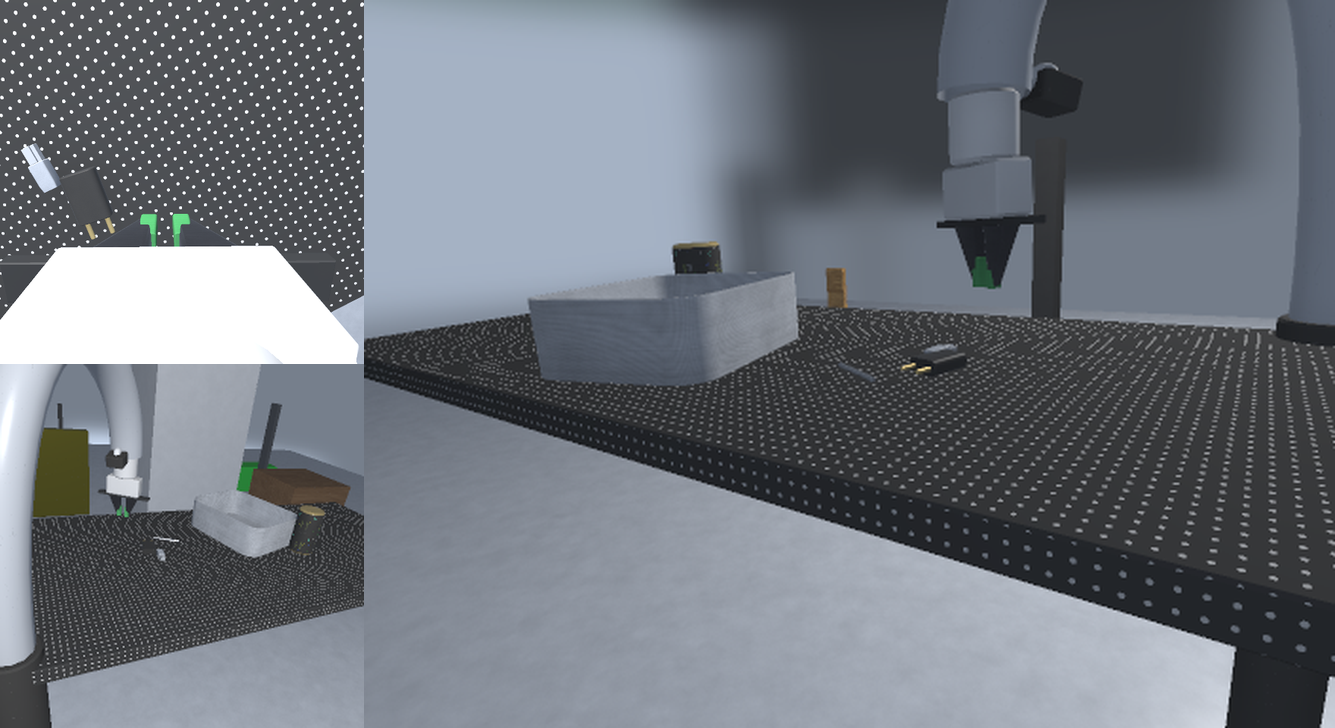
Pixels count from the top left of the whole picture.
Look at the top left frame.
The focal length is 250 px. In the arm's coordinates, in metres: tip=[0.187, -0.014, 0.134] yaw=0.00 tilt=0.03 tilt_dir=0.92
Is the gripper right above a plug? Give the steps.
Plug: at (41, 168)
Going straight down, the gripper lands at: (163, 186)
Error right in the picture: about -0.102 m
Error up in the picture: about 0.020 m
Picture right, in the arm's axes = (cos(yaw), sin(yaw)) = (cos(0.00), sin(0.00)) = (1.000, 0.000)
Picture up, in the arm's axes = (-sin(yaw), cos(yaw)) = (0.000, 1.000)
Move = error right * picture right + error up * picture up = -0.102 * (1.000, 0.000) + 0.020 * (0.000, 1.000) = (-0.102, 0.020) m
Goal = tip + move = (0.187, -0.014) + (-0.102, 0.020) = (0.085, 0.006) m
Distance to move = sqrt((-0.102)^2 + 0.020^2) = 0.104 m
Lined up (within 0.02 m)? 0.104 >= 0.02, so no
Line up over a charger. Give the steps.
Charger: at (87, 198)
Going straight down, the gripper lands at: (163, 186)
Error right in the picture: about -0.065 m
Error up in the picture: about -0.006 m
Picture right, in the arm's axes = (cos(yaw), sin(yaw)) = (cos(0.00), sin(0.00)) = (1.000, 0.000)
Picture up, in the arm's axes = (-sin(yaw), cos(yaw)) = (0.000, 1.000)
Move = error right * picture right + error up * picture up = -0.065 * (1.000, 0.000) + (-0.006) * (0.000, 1.000) = (-0.065, -0.006) m
Goal = tip + move = (0.187, -0.014) + (-0.065, -0.006) = (0.122, -0.020) m
Distance to move = sqrt((-0.065)^2 + (-0.006)^2) = 0.065 m
Lined up to begin with (within 0.02 m)? 0.065 >= 0.02, so no
